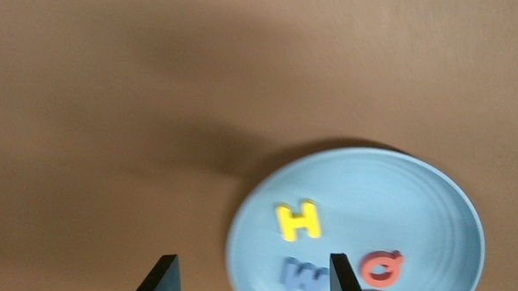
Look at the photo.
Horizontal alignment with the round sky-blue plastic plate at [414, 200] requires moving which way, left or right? Right
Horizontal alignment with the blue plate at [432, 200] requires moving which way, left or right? Right
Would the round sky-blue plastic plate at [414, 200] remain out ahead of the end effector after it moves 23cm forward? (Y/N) N
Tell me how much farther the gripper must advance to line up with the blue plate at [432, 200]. 9.5cm
